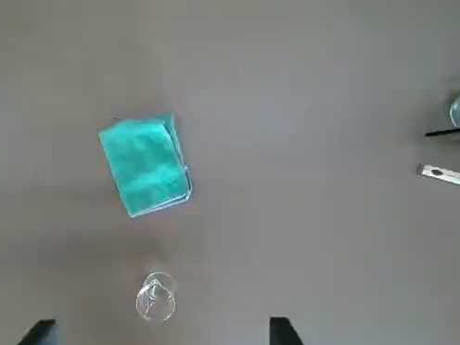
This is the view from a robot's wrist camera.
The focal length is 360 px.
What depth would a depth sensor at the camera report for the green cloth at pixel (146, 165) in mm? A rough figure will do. 570
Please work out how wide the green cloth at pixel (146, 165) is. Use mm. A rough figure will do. 118
